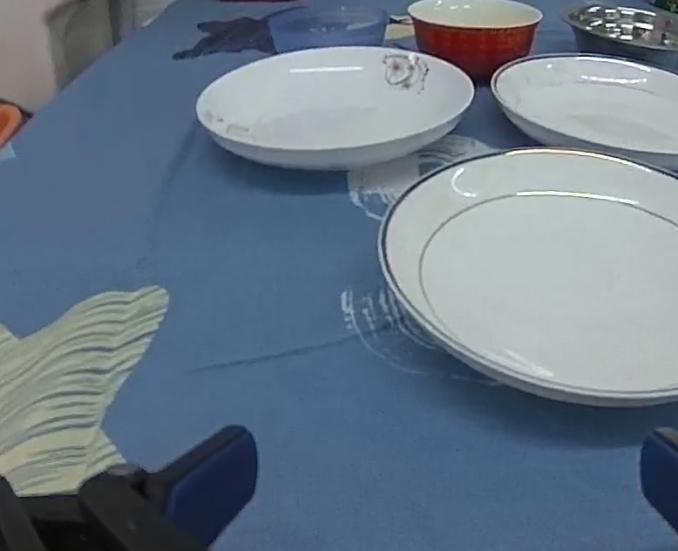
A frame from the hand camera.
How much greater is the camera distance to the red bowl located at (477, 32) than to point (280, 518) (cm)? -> 25.0
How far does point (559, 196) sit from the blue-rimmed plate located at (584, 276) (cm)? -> 5.9
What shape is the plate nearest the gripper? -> It is round.
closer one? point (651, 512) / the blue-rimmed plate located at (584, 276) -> point (651, 512)
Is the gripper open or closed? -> The gripper is open, with its two fingers spread wide apart.
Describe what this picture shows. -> A gripper with dark blue finger pads is over a table with a patterned blue covering, which holds several white plates and, farther back, a red bowl, a metal bowl and a translucent blue container.
